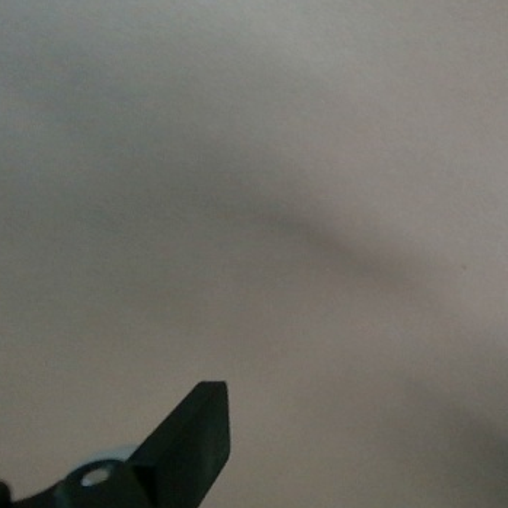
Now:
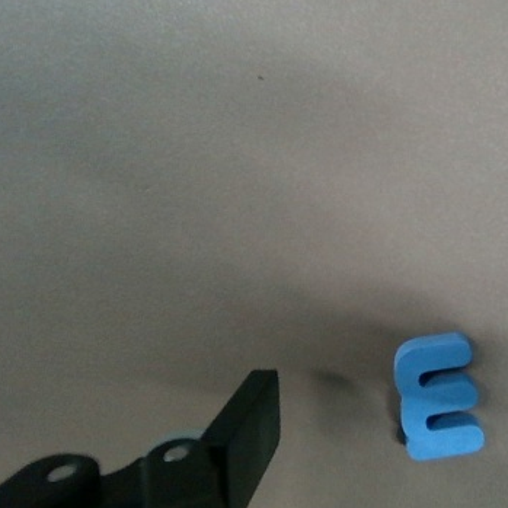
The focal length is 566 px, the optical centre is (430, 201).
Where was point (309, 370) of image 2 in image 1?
[471, 439]
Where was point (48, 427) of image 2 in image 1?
[313, 456]
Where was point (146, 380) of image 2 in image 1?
[374, 435]
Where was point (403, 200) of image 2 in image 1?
out of view
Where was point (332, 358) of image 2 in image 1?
[486, 434]
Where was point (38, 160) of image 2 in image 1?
[331, 302]
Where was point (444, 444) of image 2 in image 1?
out of view
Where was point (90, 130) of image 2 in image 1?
[364, 288]
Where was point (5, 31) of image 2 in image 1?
[324, 229]
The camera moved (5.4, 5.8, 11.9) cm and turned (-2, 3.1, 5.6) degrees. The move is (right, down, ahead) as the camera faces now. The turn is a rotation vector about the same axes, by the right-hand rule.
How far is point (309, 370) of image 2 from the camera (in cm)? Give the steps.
In image 1: (471, 439)
Lens distortion: small
Corrected for the turn = (471, 439) rotated by (2, -3.1, -5.6) degrees = (462, 412)
Parallax in x = 462 − 309 = 153 px
Pixels from centre = 462 − 430 = 32 px
Depth = (focal length × move right − pixels from centre × move ahead) ÷ parallax = (566 × 5.4 − 32 × 11.9) ÷ 153 = (3056.4 − 380.8) ÷ 153 = 2675.6 ÷ 153 = 17.5 cm
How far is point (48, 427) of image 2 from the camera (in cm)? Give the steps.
In image 1: (313, 456)
Lens distortion: too large to triangulate
Depth ≈ 17.1 cm
